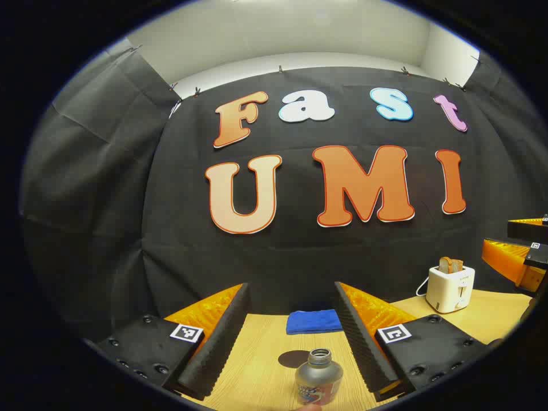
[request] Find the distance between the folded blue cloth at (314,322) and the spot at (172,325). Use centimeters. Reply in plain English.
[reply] The distance from the folded blue cloth at (314,322) to the spot at (172,325) is 56.4 centimeters.
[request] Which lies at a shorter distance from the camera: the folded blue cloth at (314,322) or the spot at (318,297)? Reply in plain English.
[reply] Between the folded blue cloth at (314,322) and the spot at (318,297), the lens is nearest to the folded blue cloth at (314,322).
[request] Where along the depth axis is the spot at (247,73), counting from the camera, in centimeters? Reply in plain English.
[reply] The range from the camera to the spot at (247,73) is 86.6 centimeters.
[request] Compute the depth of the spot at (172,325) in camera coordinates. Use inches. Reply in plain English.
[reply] From the lens, the spot at (172,325) is about 2.6 inches away.
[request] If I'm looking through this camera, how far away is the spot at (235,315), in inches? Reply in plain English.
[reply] From the viewpoint of this photo, the spot at (235,315) is 3.9 inches away.
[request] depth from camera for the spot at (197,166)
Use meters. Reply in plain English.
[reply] From where the picture was taken, the spot at (197,166) is about 0.733 meters away.
